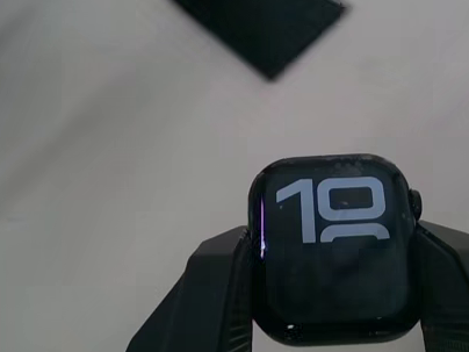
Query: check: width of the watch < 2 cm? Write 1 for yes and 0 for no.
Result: 0
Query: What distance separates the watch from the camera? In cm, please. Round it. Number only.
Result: 9
